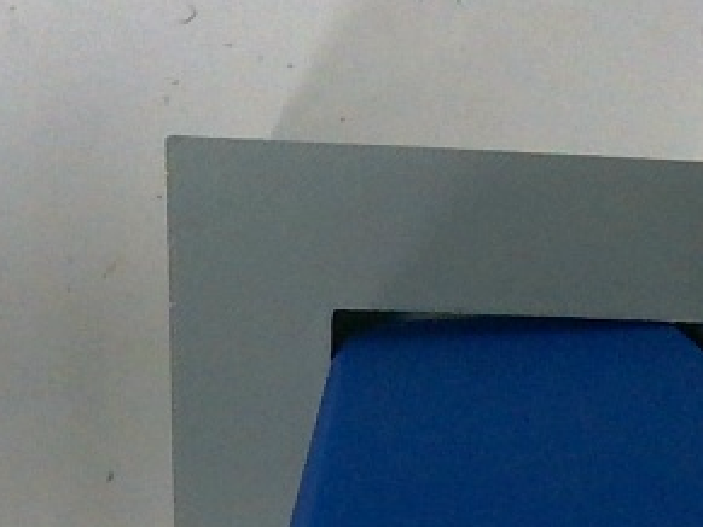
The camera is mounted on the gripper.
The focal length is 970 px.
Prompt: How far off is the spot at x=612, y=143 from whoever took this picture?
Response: It's 192 mm away.

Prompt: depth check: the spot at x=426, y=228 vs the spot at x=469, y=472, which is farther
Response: The spot at x=426, y=228 lies farther out.

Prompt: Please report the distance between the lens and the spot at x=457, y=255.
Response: About 117 mm.

